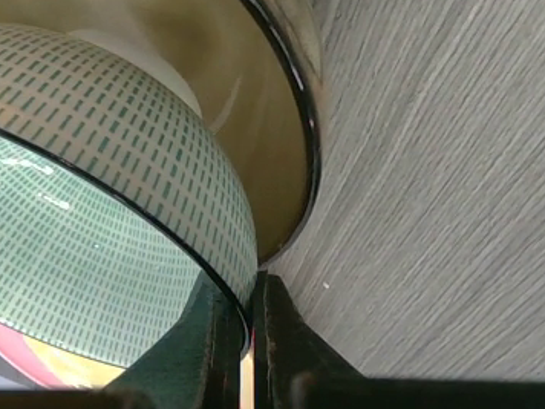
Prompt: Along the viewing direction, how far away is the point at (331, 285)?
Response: It's 27.4 cm away.

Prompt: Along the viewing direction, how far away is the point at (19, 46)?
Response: It's 10.6 cm away.

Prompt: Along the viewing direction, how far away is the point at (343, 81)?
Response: It's 19.8 cm away.

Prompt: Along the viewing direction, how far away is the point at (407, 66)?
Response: It's 18.8 cm away.

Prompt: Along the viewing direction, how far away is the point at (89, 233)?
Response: It's 18.6 cm away.

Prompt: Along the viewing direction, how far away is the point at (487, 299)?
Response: It's 25.2 cm away.

